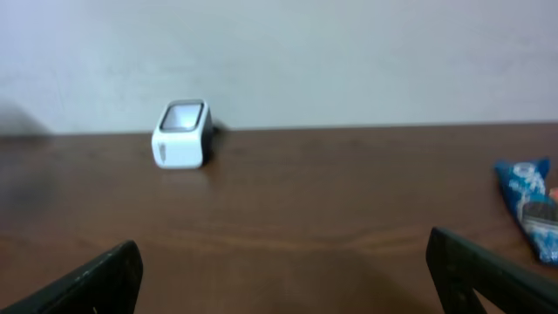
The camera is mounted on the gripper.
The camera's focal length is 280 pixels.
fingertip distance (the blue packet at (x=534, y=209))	36.5 centimeters
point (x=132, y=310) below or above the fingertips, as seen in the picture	below
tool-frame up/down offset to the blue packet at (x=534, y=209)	11.5 centimeters down
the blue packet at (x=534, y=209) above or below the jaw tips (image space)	above
